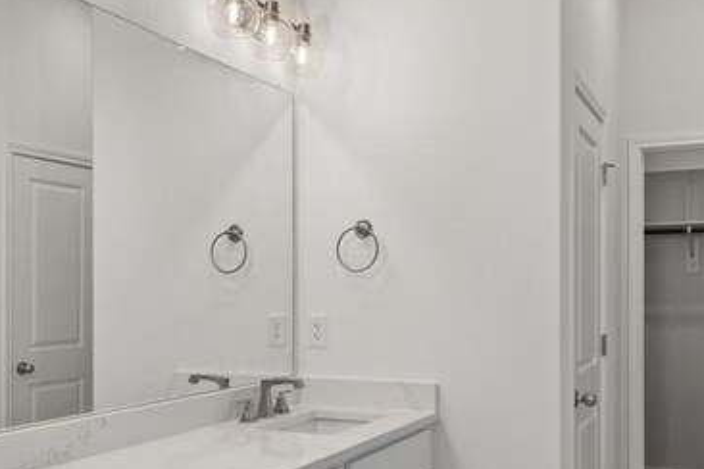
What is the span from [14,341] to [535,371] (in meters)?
1.59

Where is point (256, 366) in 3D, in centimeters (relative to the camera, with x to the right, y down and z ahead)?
(-34, 47, 286)

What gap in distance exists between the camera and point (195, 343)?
2.58 metres

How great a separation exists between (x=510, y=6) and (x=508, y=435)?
1431 mm

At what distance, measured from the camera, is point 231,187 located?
9.16 ft

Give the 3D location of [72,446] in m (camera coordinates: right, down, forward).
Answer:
(-0.71, 0.54, 2.05)

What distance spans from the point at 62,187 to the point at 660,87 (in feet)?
10.8

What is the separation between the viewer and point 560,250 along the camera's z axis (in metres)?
2.64

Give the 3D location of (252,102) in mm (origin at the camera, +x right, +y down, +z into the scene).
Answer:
(-344, -455, 2905)

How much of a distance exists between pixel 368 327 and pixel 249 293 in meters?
0.45

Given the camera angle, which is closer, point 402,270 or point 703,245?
point 402,270

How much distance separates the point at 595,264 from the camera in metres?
3.32

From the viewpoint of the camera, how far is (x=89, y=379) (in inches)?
84.7

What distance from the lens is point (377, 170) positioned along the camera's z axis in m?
2.95

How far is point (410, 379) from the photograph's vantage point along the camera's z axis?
284 cm

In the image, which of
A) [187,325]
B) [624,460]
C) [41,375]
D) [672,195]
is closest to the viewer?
[41,375]

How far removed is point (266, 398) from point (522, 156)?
1178mm

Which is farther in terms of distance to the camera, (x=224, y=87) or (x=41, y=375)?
(x=224, y=87)

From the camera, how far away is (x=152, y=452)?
7.08 ft

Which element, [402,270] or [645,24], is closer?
[402,270]

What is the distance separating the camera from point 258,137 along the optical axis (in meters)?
2.92

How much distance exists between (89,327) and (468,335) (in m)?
1.25

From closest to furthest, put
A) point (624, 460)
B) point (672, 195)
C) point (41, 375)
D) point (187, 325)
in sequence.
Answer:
point (41, 375)
point (187, 325)
point (624, 460)
point (672, 195)
